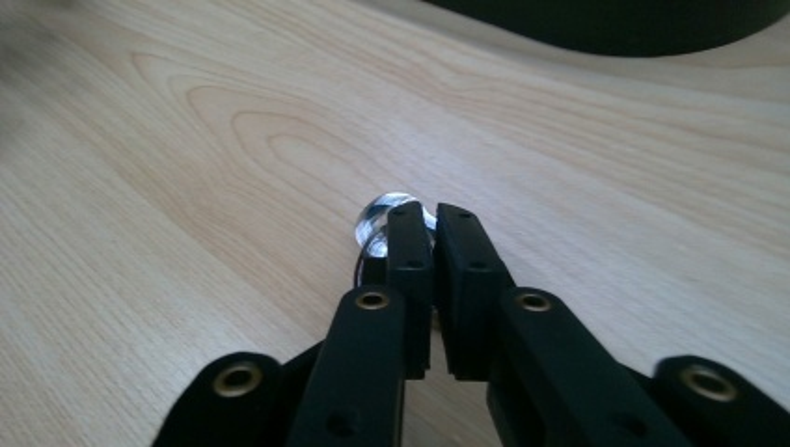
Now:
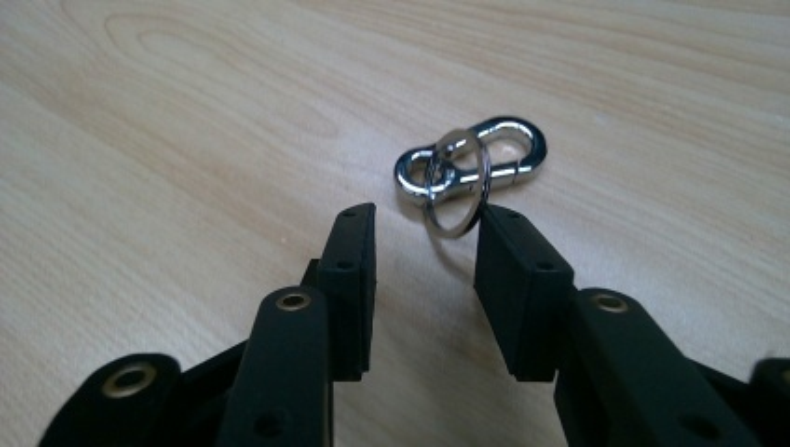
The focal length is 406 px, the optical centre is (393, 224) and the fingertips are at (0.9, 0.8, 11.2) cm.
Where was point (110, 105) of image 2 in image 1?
[241, 225]
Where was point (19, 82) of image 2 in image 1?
[148, 189]
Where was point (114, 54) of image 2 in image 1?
[243, 161]
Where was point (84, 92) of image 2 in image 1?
[213, 206]
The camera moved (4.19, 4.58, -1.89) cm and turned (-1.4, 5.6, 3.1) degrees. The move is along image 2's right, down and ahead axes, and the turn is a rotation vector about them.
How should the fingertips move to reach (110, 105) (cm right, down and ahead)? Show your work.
In image 1: (241, 225)
Lens distortion: small
Corrected for the turn = (241, 225) rotated by (1.4, -5.6, -3.1) degrees = (194, 225)
Parallax in y = 225 - 105 = 120 px
Pixels from centre = 225 - 224 = 1 px
Depth = (focal length × move down - pixels from centre × move ahead) / parallax = (406 × 4.58 - 1 × (-1.89)) / 120 = (1859.48 - (-1.89)) / 120 = 1861.37 / 120 = 15.5 cm
Right of the camera = (x - centre x) × depth / focal length = (110 - 393) × 15.5 / 406 = -10.8 cm
Down from the camera = (y - centre y) × depth / focal length = (105 - 224) × 15.5 / 406 = -4.5 cm
Offset = (right, down, depth) - fingertips = (-10.8, -4.5, 15.5) - (0.9, 0.8, 11.2) = (-11.7, -5.3, 4.3) cm
Would closing now pinch that exact spot? no
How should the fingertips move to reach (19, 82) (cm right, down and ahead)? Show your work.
In image 1: (148, 189)
Lens distortion: small
Corrected for the turn = (148, 189) rotated by (1.4, -5.6, -3.1) degrees = (88, 192)
Parallax in y = 192 - 82 = 110 px
Pixels from centre = 192 - 224 = -32 px
Depth = (focal length × move down - pixels from centre × move ahead) / parallax = (406 × 4.58 - (-32) × (-1.89)) / 110 = (1859.48 - 60.48) / 110 = 1799 / 110 = 16.4 cm
Right of the camera = (x - centre x) × depth / focal length = (19 - 393) × 16.4 / 406 = -15.1 cm
Down from the camera = (y - centre y) × depth / focal length = (82 - 224) × 16.4 / 406 = -5.7 cm
Offset = (right, down, depth) - fingertips = (-15.1, -5.7, 16.4) - (0.9, 0.8, 11.2) = (-16.0, -6.5, 5.2) cm
Would closing now pinch that exact spot? no
